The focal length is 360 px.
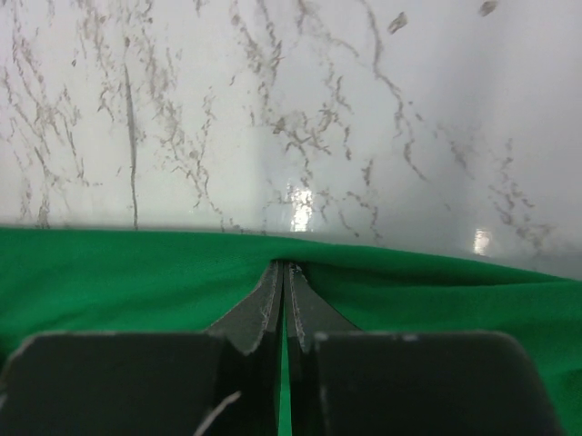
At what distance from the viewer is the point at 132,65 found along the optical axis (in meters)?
0.165

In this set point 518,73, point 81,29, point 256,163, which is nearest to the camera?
point 518,73

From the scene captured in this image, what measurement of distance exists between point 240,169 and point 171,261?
57 mm

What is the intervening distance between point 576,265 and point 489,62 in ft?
0.236

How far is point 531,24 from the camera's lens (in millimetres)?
108

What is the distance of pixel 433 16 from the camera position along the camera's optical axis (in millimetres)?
117

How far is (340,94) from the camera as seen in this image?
133 millimetres

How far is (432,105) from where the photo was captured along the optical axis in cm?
12.2

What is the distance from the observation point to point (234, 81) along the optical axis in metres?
0.148

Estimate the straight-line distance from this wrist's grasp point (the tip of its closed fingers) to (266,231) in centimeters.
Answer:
1.8

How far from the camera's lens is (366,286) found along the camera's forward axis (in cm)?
13.7

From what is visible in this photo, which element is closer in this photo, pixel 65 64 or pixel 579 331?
pixel 579 331

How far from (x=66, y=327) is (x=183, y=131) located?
14.0 cm

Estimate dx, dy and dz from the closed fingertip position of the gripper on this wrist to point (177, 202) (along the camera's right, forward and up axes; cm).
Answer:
(-5.1, 2.1, 2.9)

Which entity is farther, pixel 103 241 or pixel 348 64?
pixel 103 241

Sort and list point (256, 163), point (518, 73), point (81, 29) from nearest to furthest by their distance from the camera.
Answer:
point (518, 73)
point (256, 163)
point (81, 29)

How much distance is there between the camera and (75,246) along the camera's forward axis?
0.196m

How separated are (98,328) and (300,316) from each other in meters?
0.158

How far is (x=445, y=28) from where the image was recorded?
0.381 ft

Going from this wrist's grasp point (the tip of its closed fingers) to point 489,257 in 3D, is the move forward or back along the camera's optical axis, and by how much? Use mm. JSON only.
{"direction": "back", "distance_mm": 25}

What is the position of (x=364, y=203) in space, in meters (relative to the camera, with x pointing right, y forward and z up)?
(0.029, 0.137, 0.006)

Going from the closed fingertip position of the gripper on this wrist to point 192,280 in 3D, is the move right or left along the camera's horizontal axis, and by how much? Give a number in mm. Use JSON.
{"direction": "left", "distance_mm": 44}

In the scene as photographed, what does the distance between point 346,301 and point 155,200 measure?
10.4 cm

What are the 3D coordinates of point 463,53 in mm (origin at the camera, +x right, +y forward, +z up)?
(57, 116, 55)

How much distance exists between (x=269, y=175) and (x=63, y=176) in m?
0.127

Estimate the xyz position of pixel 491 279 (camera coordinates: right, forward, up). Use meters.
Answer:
(0.069, 0.120, -0.021)
